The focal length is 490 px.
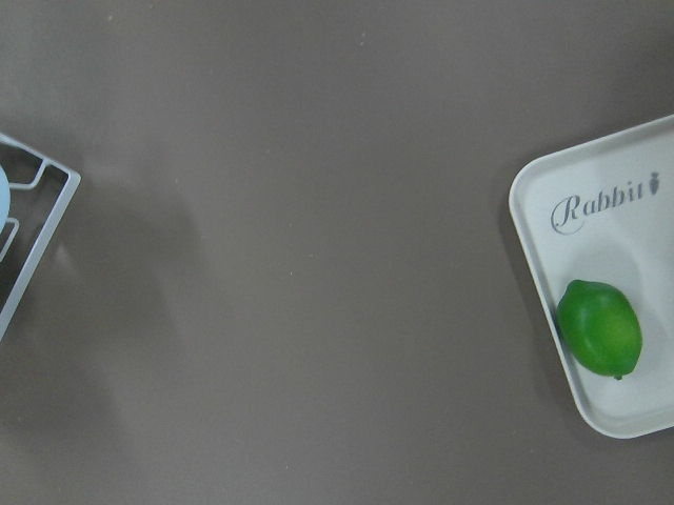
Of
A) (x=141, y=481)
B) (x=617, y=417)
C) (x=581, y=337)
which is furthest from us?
(x=141, y=481)

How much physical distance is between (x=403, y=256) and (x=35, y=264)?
0.30 m

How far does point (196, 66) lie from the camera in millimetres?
399

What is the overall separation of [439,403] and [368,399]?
0.06 meters

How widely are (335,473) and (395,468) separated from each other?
0.156ft

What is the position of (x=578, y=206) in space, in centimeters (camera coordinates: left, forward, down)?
(-18.4, 37.3, -3.7)

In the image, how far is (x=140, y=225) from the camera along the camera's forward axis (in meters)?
0.40

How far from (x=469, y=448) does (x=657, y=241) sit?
0.21 m

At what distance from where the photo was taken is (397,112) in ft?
1.26

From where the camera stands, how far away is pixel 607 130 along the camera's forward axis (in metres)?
0.37

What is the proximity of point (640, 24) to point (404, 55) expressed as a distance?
0.18 m

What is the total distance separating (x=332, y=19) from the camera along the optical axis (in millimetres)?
391

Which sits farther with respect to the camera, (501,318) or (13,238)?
(13,238)

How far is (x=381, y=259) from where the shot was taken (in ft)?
1.27

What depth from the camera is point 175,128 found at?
15.75 inches

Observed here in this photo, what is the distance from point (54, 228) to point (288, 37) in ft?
0.82

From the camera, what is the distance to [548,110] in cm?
37.7

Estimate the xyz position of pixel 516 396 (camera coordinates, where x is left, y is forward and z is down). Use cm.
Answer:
(-13.8, 37.7, 10.8)

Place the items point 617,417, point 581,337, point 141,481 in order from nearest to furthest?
point 581,337 < point 617,417 < point 141,481

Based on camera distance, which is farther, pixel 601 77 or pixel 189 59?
pixel 189 59

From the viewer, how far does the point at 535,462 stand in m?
0.38

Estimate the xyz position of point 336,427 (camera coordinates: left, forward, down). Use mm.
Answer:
(1, 387, 136)
